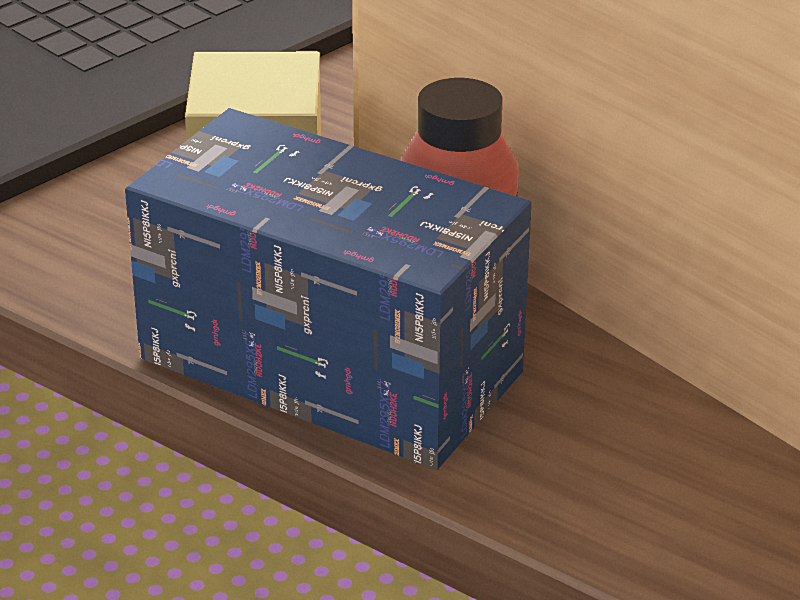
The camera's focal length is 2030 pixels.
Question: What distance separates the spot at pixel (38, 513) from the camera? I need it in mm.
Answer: 1923 millimeters

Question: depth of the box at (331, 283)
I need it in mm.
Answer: 673 millimeters

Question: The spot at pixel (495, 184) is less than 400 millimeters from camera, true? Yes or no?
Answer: no

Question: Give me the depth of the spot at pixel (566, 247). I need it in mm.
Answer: 759 millimeters

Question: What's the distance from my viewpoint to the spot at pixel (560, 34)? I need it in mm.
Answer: 715 millimeters

